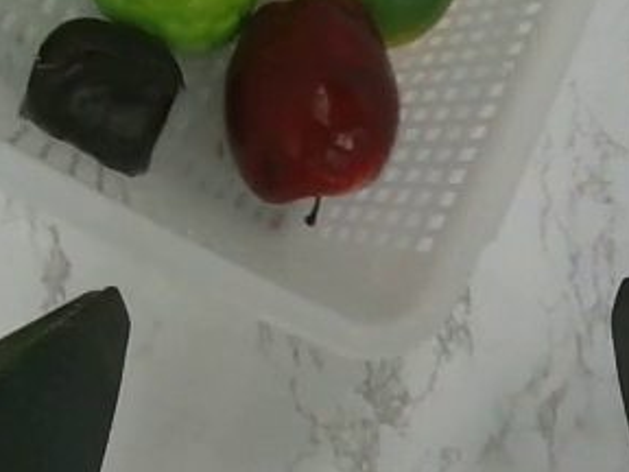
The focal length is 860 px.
Between the black fake fruit near column 108, row 79 and the dark red fruit near column 311, row 84, which is wider in real life?
The dark red fruit.
In the frame, is the dark red fruit near column 311, row 84 to the right or to the left of the black fake fruit near column 108, row 79?
Right.
